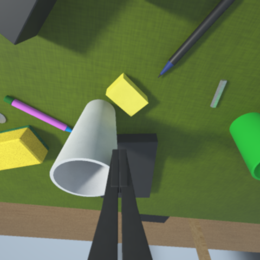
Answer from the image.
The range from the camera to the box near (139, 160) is 0.277 metres.
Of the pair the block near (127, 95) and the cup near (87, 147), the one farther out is the block.
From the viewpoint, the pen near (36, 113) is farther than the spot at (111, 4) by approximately 0.070 metres.
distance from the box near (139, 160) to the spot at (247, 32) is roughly 0.218 metres
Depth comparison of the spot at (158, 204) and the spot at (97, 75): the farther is the spot at (158, 204).
